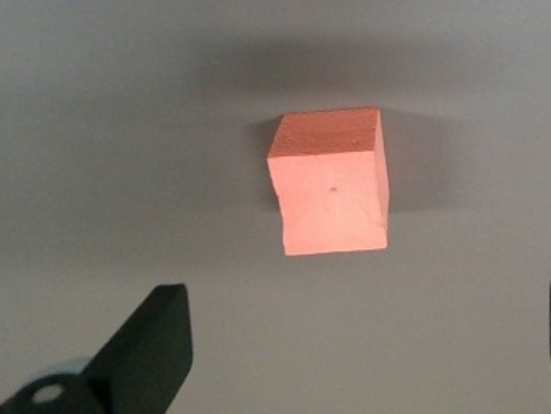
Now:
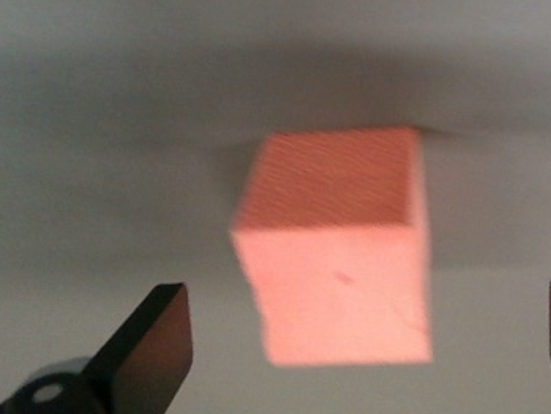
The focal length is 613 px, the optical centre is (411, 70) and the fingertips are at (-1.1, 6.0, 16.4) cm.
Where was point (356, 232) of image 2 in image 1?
[341, 157]
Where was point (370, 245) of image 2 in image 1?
[349, 166]
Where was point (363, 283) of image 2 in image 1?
[345, 192]
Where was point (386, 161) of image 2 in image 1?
[361, 123]
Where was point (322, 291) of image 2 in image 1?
[319, 198]
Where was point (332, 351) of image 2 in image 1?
[324, 243]
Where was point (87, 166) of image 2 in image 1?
[156, 137]
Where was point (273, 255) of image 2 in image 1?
[289, 172]
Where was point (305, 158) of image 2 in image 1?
[308, 123]
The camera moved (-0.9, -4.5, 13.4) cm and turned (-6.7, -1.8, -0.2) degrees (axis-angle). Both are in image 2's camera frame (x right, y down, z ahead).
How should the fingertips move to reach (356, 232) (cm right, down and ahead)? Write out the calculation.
In image 1: (341, 157)
Lens distortion: small
With the camera's turn undone = (341, 157) rotated by (6.7, 1.8, 0.2) degrees = (361, 84)
Shift in y = 84 - 232 = -148 px
Pixels from centre = 84 - 70 = 14 px
Depth = (focal length * move down - pixels from centre * move ahead) / shift = (613 * (-4.5) - 14 * 13.4) / (-148) = (-2758.5 - 187.6) / (-148) = -2946.1 / (-148) = 19.9 cm
Right of the camera = (x - centre x) * depth / focal length = (356 - 411) * 19.9 / 613 = -1.8 cm
Down from the camera = (y - centre y) * depth / focal length = (232 - 70) * 19.9 / 613 = 5.3 cm
Offset = (right, down, depth) - fingertips = (-1.8, 5.3, 19.9) - (-1.1, 6.0, 16.4) = (-0.7, -0.7, 3.5) cm
Between the fingers? no
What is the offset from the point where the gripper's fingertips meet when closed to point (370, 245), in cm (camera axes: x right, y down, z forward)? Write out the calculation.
In image 1: (349, 166)
Lens distortion: small
With the camera's turn undone = (349, 166) rotated by (6.7, 1.8, 0.2) degrees = (369, 93)
Shift in y = 93 - 245 = -152 px
Pixels from centre = 93 - 70 = 23 px
Depth = (focal length * move down - pixels from centre * move ahead) / shift = (613 * (-4.5) - 23 * 13.4) / (-152) = (-2758.5 - 308.2) / (-152) = -3066.7 / (-152) = 20.2 cm
Right of the camera = (x - centre x) * depth / focal length = (370 - 411) * 20.2 / 613 = -1.4 cm
Down from the camera = (y - centre y) * depth / focal length = (245 - 70) * 20.2 / 613 = 5.8 cm
Offset = (right, down, depth) - fingertips = (-1.4, 5.8, 20.2) - (-1.1, 6.0, 16.4) = (-0.3, -0.2, 3.8) cm
Between the fingers? no
